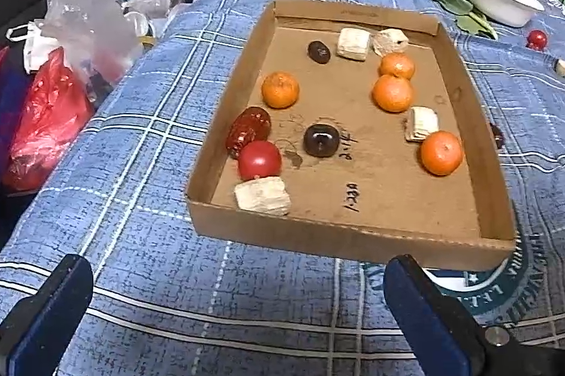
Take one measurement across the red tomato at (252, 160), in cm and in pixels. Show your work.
Physical size ≈ 3.0 cm
Opposite edges: (237, 163), (281, 155)
Size in pixels = √((281 - 237)² + (163 - 155)²) = 45 px
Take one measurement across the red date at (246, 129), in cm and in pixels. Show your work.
Physical size ≈ 4.0 cm
Opposite edges: (225, 143), (269, 115)
Size in pixels = √((269 - 225)² + (143 - 115)²) = 52 px
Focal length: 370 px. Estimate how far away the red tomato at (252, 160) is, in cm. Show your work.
Distance from the camera = focal length × physical size / size in pixels = 370 × 3.0 / 45 = 24.7 cm
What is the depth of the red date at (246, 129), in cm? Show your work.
Distance from the camera = focal length × physical size / size in pixels = 370 × 4.0 / 52 = 28.5 cm
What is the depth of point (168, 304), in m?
0.193
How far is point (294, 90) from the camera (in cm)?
30.1
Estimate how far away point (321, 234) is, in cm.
19.6
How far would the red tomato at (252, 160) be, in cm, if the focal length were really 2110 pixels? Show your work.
Distance from the camera = focal length × physical size / size in pixels = 2110 × 3.0 / 45 = 140.7 cm
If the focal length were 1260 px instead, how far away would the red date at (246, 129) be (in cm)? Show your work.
Distance from the camera = focal length × physical size / size in pixels = 1260 × 4.0 / 52 = 96.9 cm
